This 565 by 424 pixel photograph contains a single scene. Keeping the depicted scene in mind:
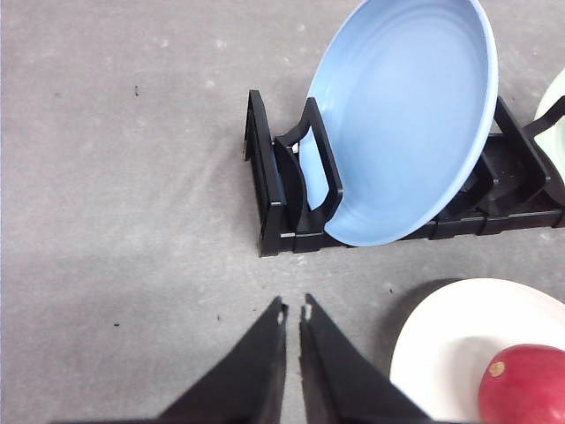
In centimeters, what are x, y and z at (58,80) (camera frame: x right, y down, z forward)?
(-24.6, -13.6, 42.1)

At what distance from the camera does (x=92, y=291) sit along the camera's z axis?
30.6 cm

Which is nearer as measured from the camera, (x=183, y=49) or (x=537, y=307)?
(x=537, y=307)

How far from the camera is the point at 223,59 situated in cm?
48.2

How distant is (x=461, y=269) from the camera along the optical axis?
0.371 meters

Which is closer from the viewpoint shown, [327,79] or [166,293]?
[166,293]

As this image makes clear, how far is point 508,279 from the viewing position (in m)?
0.373

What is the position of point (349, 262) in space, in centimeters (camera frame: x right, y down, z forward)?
(4.9, 4.6, 35.6)

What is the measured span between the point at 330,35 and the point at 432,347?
417 mm

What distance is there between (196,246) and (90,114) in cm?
18.5

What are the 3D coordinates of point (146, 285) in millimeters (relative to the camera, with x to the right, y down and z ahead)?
(-116, 58, 316)

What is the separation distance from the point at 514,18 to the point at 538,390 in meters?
0.603

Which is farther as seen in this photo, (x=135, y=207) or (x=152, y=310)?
(x=135, y=207)

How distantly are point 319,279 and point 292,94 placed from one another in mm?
233

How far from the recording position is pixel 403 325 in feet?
1.092

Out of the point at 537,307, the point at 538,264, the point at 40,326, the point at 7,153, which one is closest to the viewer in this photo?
the point at 40,326

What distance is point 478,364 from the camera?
32.5cm

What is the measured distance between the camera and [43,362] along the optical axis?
274mm

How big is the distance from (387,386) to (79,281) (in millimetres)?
295

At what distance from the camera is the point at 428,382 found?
0.982ft

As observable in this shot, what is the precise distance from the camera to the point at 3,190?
341 mm

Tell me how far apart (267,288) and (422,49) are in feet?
0.725

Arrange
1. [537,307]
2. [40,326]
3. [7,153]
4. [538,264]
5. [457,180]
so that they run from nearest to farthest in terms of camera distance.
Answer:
1. [457,180]
2. [40,326]
3. [537,307]
4. [7,153]
5. [538,264]
